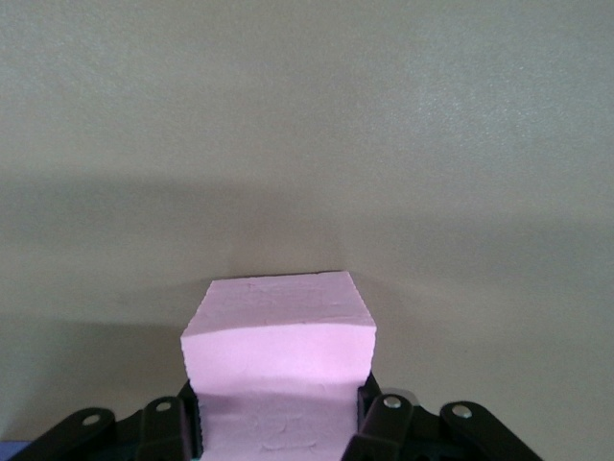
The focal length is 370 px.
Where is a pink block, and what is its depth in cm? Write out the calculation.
Pixel: (278, 348)
Endpoints: (186, 366), (370, 366)
Apparent size = 370 − 186 = 184 px
True size ≈ 5.8 cm
Distance = focal length × true size / apparent size = 370 × 5.8 / 184 = 11.7 cm
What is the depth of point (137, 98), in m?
0.159
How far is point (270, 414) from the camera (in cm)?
11.9
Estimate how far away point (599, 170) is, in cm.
17.4
